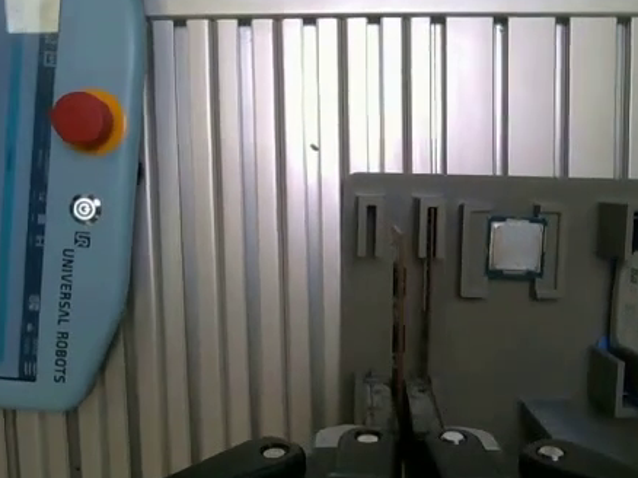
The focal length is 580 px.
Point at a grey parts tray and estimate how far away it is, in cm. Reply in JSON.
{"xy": [510, 340], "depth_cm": 36.7}
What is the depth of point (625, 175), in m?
0.369
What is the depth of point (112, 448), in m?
0.371
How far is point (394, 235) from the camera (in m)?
0.355
